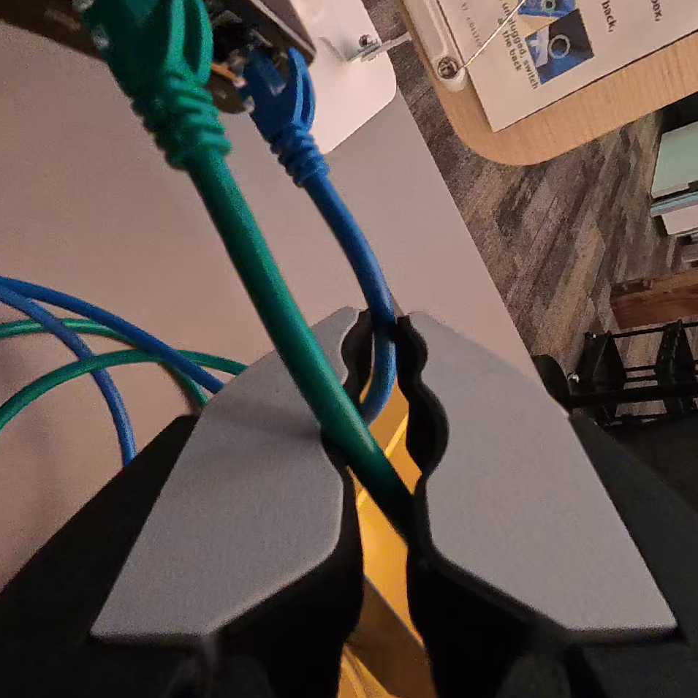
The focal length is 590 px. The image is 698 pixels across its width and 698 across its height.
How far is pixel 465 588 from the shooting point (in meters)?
0.068

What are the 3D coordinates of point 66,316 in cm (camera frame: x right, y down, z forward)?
(-13.5, -1.6, 30.0)

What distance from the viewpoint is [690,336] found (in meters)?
4.140

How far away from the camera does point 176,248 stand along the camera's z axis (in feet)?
1.140

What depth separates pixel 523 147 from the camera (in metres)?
0.354

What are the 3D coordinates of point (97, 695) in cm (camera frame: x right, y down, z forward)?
(-2.5, 3.5, 6.1)

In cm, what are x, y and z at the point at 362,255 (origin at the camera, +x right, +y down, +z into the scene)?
(0.4, -2.0, 12.9)

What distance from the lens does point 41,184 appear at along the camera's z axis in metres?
0.298

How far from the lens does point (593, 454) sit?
0.085m

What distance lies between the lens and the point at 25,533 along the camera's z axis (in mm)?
272

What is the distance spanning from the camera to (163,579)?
7.2cm

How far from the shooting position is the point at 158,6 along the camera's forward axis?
0.270 ft
